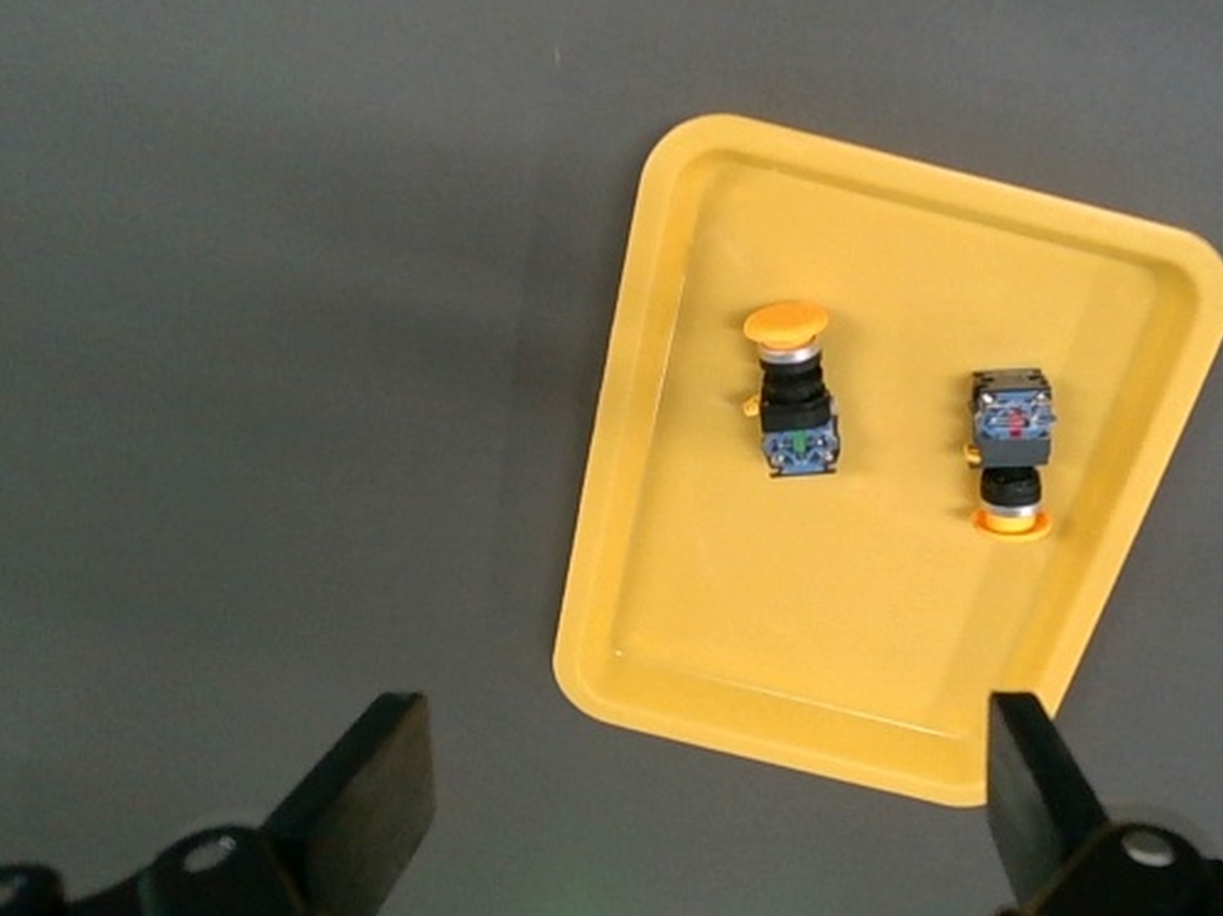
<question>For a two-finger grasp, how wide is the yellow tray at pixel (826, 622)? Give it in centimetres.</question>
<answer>Approximately 26.2 cm.</answer>
